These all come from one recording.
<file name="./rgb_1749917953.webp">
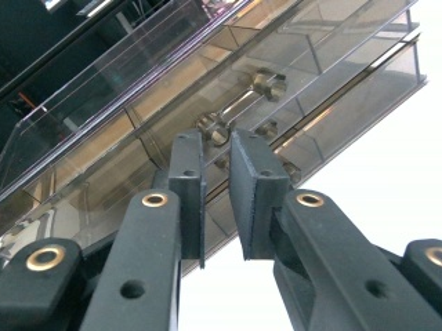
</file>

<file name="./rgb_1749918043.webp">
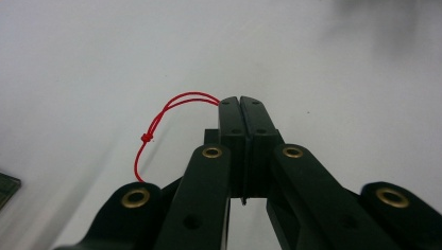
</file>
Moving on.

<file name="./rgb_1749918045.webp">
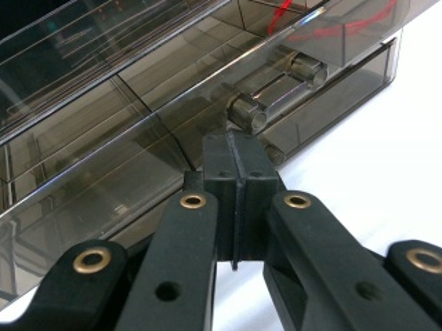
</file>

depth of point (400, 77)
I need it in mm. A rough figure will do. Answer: 211 millimetres
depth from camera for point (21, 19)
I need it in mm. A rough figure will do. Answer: 1402 millimetres
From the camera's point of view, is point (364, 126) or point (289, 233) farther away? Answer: Point (364, 126)
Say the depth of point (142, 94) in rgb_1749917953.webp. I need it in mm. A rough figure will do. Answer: 122 millimetres
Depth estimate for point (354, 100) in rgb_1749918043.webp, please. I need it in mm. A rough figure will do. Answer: 162 millimetres
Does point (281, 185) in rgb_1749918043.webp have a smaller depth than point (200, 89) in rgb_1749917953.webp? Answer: Yep
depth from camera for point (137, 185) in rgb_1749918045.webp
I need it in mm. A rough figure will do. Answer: 132 millimetres
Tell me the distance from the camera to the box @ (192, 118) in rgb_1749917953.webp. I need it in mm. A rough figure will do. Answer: 134 millimetres
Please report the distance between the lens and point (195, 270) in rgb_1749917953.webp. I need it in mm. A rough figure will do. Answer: 178 millimetres
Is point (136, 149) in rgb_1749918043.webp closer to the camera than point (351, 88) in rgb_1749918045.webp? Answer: Yep
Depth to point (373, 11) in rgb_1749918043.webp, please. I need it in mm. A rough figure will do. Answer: 208 millimetres
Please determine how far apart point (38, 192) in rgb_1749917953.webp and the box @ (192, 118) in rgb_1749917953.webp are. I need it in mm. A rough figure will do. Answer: 74 millimetres
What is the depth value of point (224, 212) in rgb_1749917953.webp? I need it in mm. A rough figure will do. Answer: 167 millimetres
